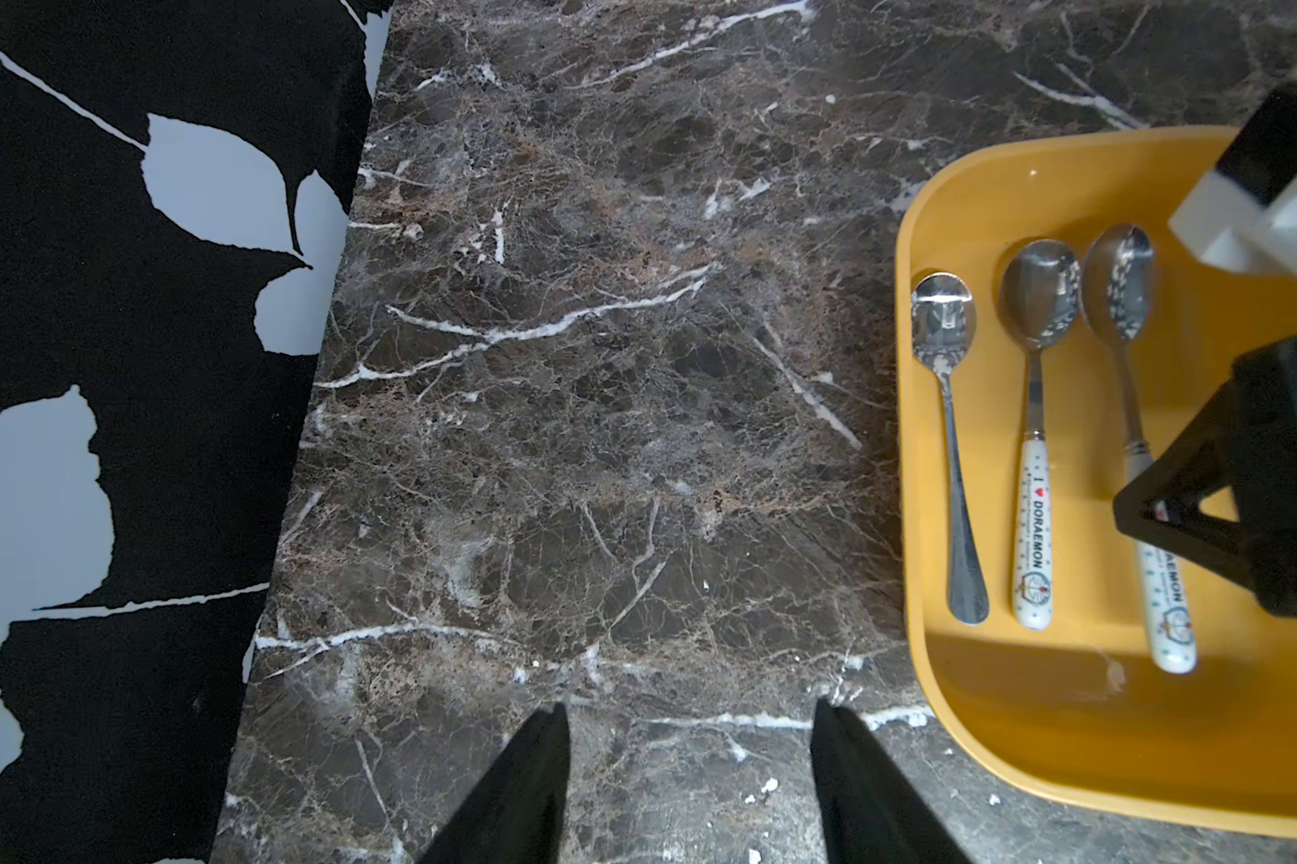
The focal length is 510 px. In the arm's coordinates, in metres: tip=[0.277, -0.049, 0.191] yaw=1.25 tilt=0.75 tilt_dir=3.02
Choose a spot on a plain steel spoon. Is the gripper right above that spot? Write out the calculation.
Plain steel spoon: at (943, 310)
Where the gripper would land: (745, 638)
Offset right in the image ~ 0.107 m
Offset up in the image ~ 0.148 m
Image right, in the arm's axes = (cos(yaw), sin(yaw)) = (cos(1.25), sin(1.25)) = (0.315, 0.949)
Image up, in the arm's axes = (-sin(yaw), cos(yaw)) = (-0.949, 0.315)
Move = offset right * image right + offset up * image up = 0.107 * (0.315, 0.949) + 0.148 * (-0.949, 0.315) = (-0.107, 0.148) m
Target = tip + move = (0.277, -0.049) + (-0.107, 0.148) = (0.170, 0.099) m
Distance to move = sqrt((-0.107)**2 + 0.148**2) = 0.183 m
Lined up (within 0.02 m)? 0.183 >= 0.02, so no
